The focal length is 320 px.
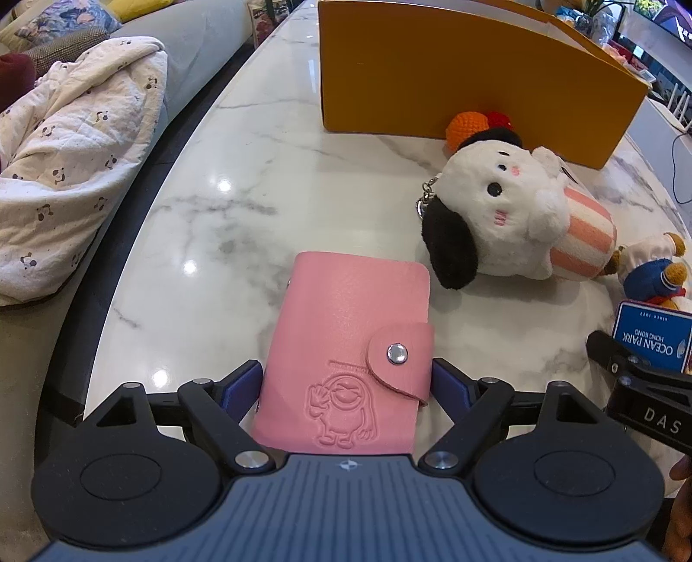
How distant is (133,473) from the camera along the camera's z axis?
4.7 cm

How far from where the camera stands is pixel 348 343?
0.138 metres

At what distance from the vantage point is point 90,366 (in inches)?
21.01

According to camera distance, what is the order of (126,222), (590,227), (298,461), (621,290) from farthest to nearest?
1. (126,222)
2. (621,290)
3. (590,227)
4. (298,461)

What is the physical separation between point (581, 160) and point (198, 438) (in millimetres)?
363

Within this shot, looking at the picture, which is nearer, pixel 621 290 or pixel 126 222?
pixel 621 290

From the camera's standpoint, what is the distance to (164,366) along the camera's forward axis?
0.159 metres

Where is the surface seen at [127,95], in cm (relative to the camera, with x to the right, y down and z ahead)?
(-45.9, -40.5, 46.2)

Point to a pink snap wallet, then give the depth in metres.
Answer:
(346, 328), 0.142 metres

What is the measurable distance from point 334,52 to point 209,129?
5.82 inches

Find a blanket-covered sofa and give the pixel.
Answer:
[65, 172]

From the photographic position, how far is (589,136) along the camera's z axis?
0.704 feet

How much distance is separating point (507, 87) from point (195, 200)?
0.255 meters

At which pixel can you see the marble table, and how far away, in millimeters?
[259, 194], 217 millimeters

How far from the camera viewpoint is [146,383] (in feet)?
0.505

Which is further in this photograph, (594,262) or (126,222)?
(126,222)

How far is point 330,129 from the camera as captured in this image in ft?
0.809

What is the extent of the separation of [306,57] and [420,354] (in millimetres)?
399

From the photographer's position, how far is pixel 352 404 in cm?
12.6

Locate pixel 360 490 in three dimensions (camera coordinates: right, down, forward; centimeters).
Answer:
(0.2, 3.7, 5.2)
